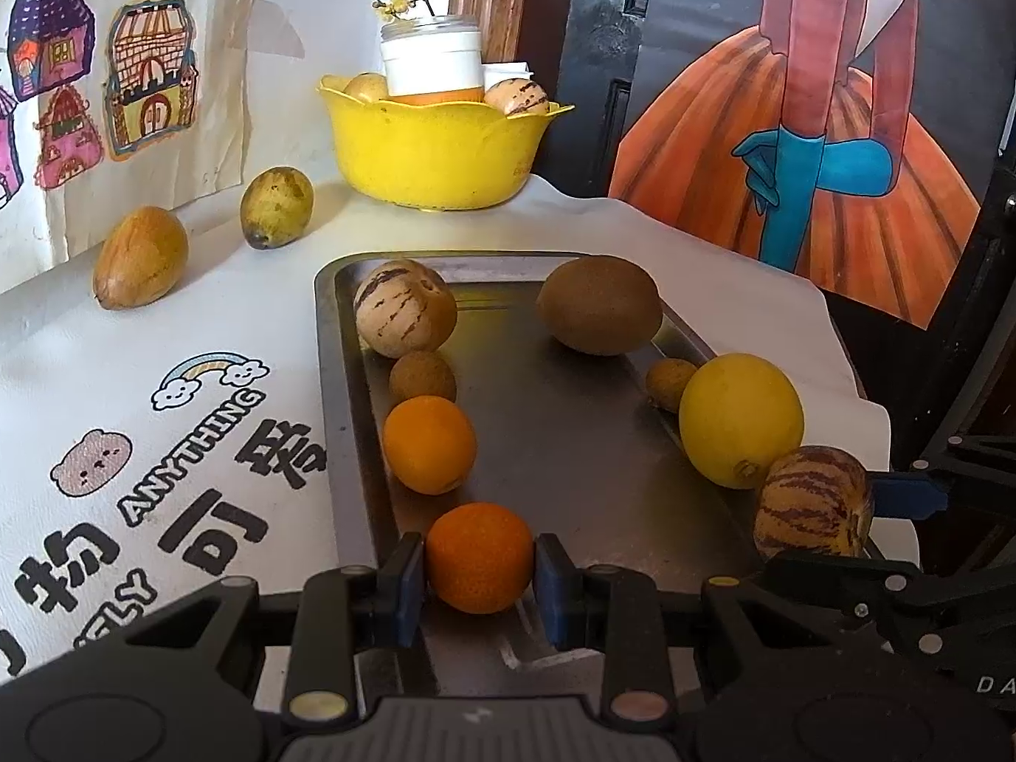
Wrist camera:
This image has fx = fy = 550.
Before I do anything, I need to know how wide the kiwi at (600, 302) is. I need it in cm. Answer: approximately 6.6 centimetres
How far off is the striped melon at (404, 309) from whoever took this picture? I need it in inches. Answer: approximately 9.3 inches
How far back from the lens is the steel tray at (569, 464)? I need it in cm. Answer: approximately 22.3 centimetres
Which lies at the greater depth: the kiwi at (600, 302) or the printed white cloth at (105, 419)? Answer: the kiwi
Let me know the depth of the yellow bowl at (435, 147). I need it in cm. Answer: approximately 36.5 centimetres
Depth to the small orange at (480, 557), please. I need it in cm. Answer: approximately 14.0 centimetres
